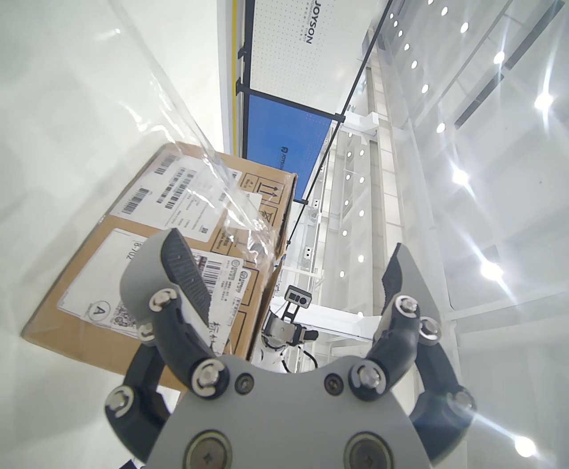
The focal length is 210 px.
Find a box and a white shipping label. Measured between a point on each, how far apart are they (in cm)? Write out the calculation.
Box: pixel (82, 319), depth: about 15.3 cm
White shipping label: pixel (178, 192), depth: about 22.0 cm
Gap in the image plane: about 11.8 cm
Depth gap = 22.0 - 15.3 = 6.7 cm
Total distance = sqrt(gap in the image plane^2 + depth gap^2) = sqrt(11.8^2 + 6.7^2) = 13.6 cm
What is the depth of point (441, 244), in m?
4.922
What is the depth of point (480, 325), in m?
3.618
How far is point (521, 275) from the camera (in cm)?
329.5
